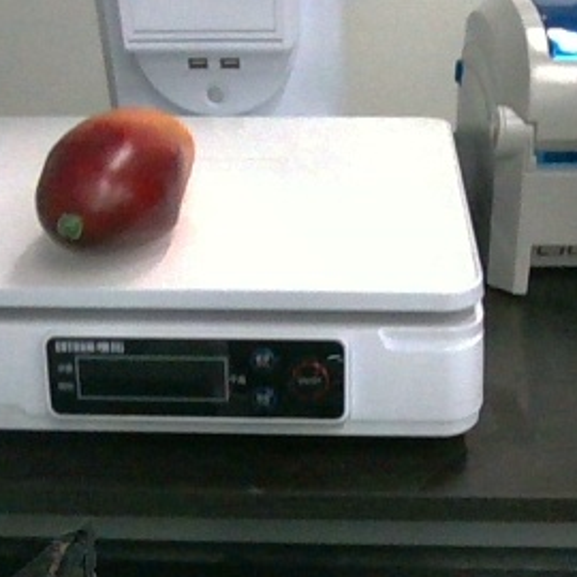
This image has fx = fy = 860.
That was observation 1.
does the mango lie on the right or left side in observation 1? left
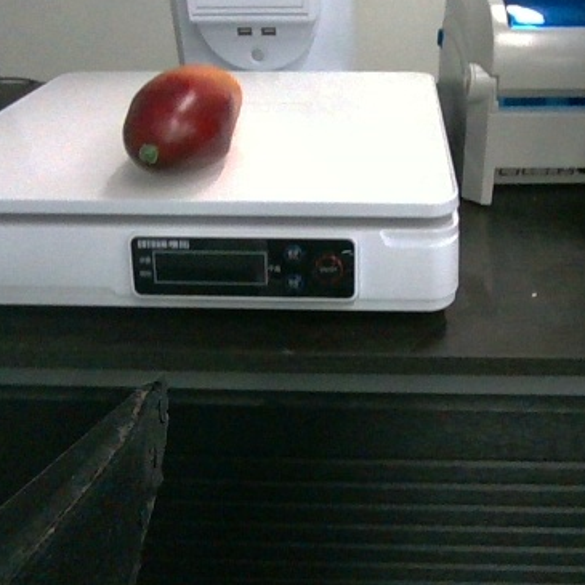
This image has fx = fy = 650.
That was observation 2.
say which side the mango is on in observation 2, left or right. left
